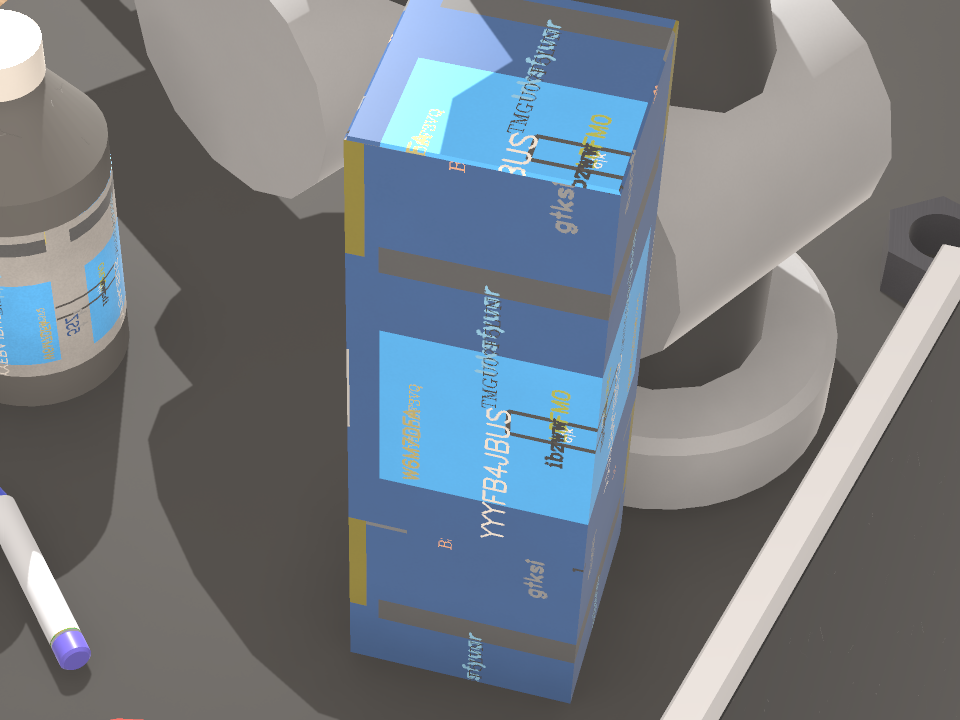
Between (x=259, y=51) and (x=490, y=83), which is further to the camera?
(x=259, y=51)

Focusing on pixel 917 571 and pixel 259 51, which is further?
pixel 259 51

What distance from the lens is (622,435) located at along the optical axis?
28.86 inches

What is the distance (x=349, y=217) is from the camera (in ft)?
2.048

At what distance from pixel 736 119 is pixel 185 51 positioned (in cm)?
18.7

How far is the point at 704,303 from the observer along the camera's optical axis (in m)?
0.736

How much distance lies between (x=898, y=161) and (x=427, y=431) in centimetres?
32.5

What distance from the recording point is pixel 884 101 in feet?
2.491

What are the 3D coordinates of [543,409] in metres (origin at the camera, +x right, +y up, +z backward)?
(0.017, -0.014, -0.657)

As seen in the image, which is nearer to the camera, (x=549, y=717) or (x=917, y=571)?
(x=917, y=571)

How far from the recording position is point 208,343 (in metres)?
0.853

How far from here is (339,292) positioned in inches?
34.36

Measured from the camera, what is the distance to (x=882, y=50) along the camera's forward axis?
978 millimetres

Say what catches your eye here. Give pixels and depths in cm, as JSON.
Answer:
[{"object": "box", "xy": [497, 328], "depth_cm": 63.9}]

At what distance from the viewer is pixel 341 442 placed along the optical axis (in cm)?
82.3

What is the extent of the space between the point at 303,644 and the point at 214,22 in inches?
7.86

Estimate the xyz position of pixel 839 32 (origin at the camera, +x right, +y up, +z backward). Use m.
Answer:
(0.112, 0.102, -0.753)

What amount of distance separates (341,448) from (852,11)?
0.317m
